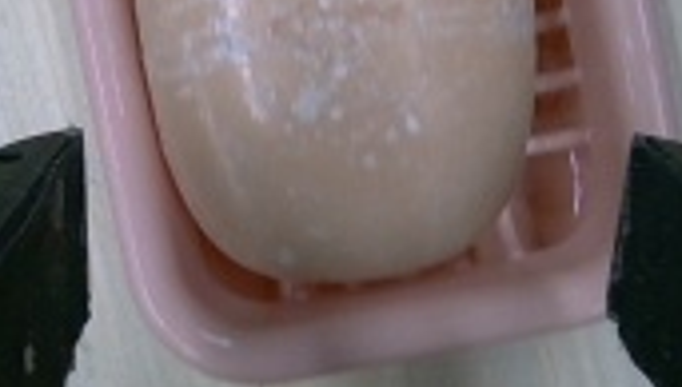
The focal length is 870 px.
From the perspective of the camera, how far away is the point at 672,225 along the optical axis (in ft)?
0.292

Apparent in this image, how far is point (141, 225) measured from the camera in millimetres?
128

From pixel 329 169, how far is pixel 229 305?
0.029 m

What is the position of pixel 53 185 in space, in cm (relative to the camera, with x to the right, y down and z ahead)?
(-2.8, -0.1, 8.4)

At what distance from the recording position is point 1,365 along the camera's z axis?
0.071m

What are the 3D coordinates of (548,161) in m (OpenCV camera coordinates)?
(0.034, -0.006, 0.149)

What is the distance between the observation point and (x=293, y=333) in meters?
0.131

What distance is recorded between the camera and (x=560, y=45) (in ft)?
0.470

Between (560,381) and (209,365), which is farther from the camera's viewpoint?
(560,381)

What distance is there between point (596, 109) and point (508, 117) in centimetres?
2.4

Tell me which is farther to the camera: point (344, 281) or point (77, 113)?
point (77, 113)

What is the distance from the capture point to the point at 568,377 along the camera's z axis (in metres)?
0.166

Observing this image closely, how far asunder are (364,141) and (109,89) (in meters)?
0.039

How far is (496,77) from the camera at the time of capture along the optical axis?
119 mm

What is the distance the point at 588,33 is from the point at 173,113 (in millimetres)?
65

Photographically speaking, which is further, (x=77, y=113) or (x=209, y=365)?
(x=77, y=113)

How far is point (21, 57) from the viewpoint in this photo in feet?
0.517

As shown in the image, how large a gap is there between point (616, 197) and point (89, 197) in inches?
3.63

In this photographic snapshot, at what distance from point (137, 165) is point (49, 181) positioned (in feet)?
0.146

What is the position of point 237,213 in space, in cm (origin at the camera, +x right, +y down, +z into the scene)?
(-1.5, 0.3, 12.3)

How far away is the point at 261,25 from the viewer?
115mm
